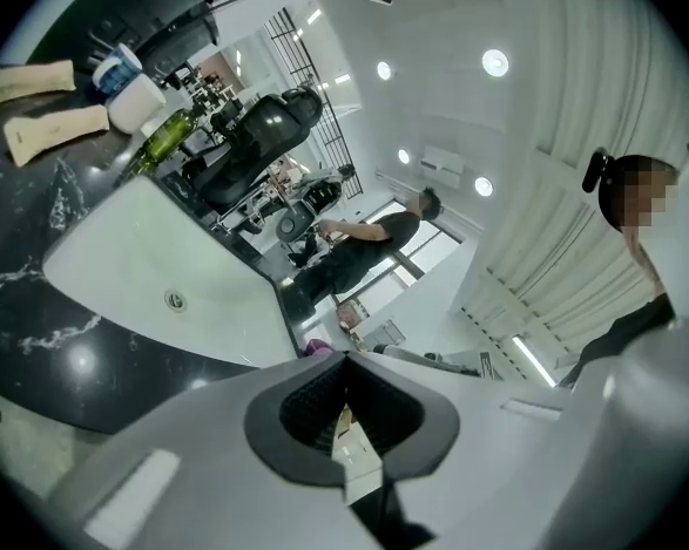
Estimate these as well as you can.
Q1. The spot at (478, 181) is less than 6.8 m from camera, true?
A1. yes

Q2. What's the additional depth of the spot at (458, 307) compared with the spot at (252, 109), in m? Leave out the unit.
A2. 2.78

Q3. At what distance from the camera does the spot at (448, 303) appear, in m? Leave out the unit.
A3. 3.81

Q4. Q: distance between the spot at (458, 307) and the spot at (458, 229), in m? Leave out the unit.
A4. 2.43

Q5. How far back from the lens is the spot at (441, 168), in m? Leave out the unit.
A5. 4.04

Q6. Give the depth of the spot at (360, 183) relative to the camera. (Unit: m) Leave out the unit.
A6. 6.12

